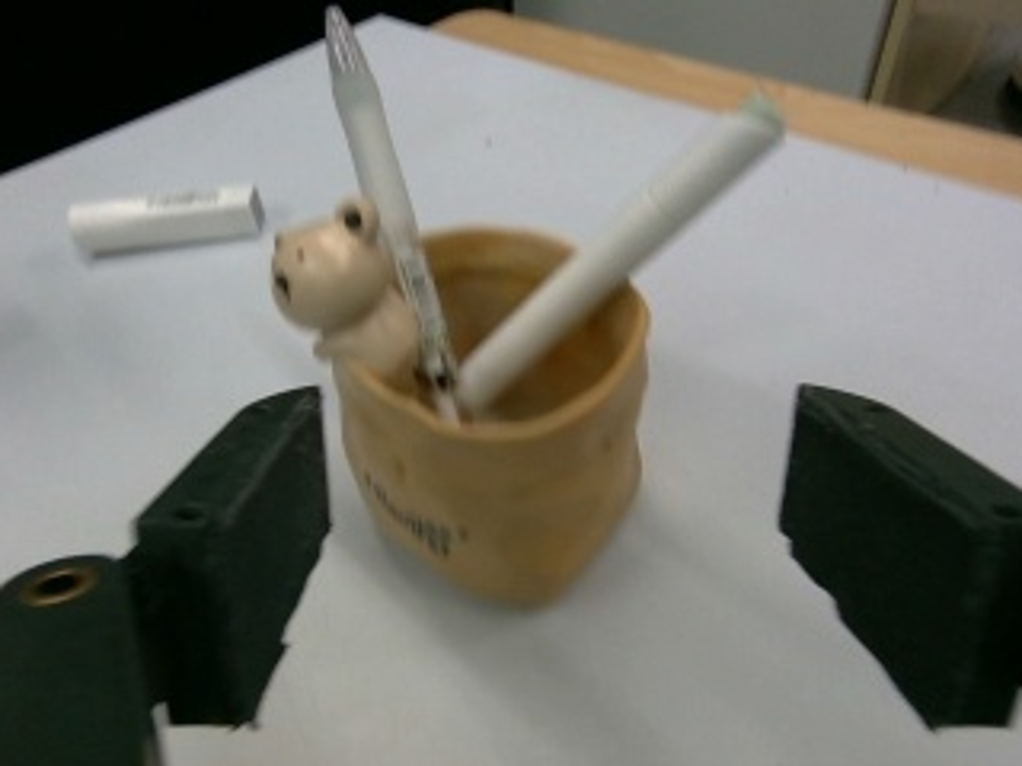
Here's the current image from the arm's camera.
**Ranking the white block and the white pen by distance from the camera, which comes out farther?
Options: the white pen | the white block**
the white block

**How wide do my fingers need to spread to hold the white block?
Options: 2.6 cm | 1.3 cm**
2.6 cm

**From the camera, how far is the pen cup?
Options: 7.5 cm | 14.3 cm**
14.3 cm

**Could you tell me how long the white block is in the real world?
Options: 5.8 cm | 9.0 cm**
9.0 cm

